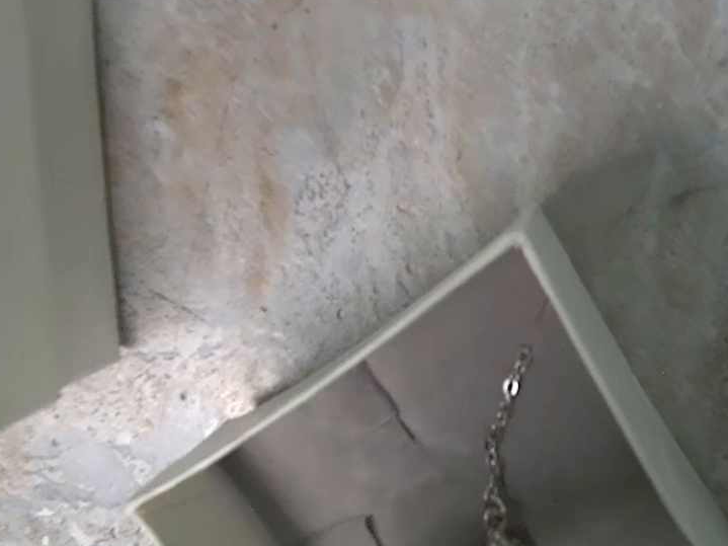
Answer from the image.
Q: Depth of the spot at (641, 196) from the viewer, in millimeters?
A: 109 millimeters.
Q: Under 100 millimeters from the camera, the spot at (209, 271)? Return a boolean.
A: False
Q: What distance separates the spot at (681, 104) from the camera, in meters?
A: 0.106 meters.
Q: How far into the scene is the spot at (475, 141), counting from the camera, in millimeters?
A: 116 millimeters.
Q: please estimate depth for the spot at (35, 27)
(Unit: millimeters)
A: 119 millimeters.
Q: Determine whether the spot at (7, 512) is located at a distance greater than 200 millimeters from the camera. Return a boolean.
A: False
